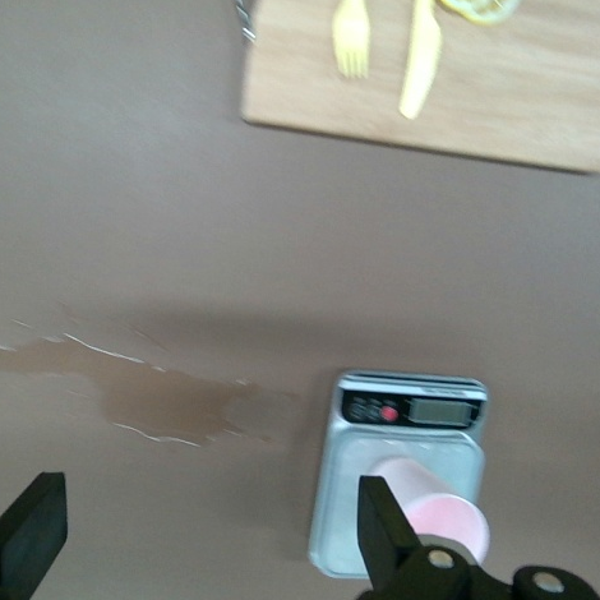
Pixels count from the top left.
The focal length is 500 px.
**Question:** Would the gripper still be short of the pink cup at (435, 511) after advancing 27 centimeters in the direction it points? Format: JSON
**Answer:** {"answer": false}

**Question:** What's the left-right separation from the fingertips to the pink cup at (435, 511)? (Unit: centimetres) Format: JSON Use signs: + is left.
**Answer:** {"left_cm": -15.0}

